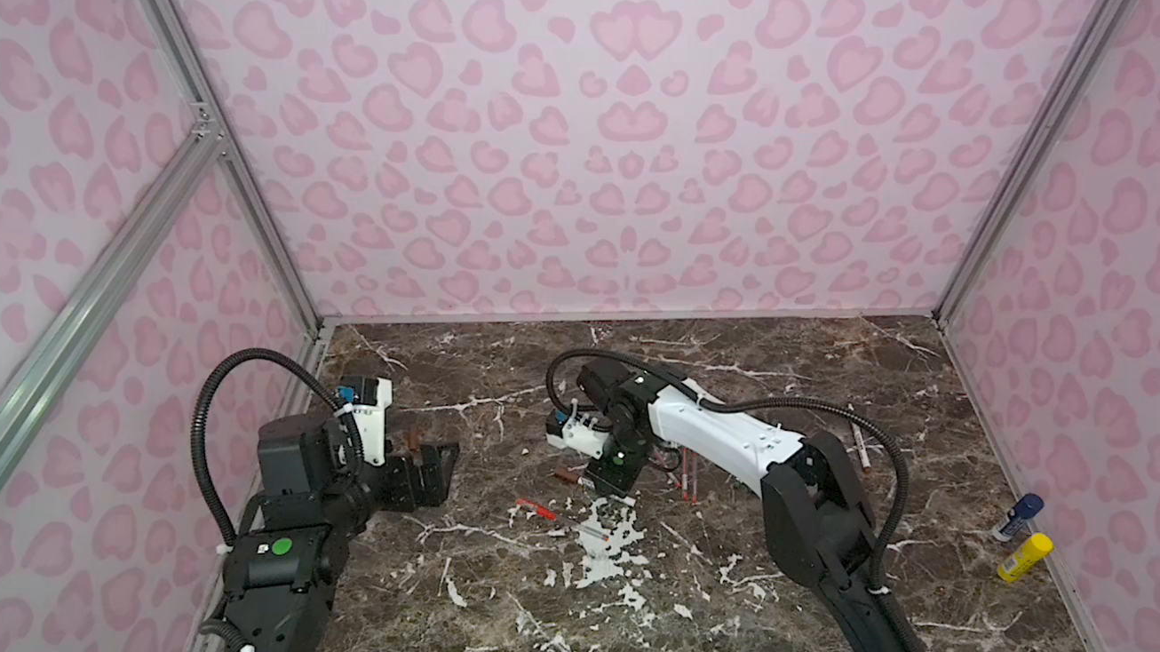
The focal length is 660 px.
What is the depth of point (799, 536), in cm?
60.8
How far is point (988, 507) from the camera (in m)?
0.98
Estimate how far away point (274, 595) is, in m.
0.51
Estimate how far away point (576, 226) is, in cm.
112.0
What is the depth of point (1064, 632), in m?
0.86
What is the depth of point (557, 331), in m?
1.22
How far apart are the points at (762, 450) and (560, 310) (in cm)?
68.8
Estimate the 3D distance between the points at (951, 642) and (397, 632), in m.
0.72
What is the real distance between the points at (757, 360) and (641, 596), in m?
0.48
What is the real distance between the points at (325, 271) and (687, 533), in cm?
77.8
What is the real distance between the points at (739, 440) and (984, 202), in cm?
73.4
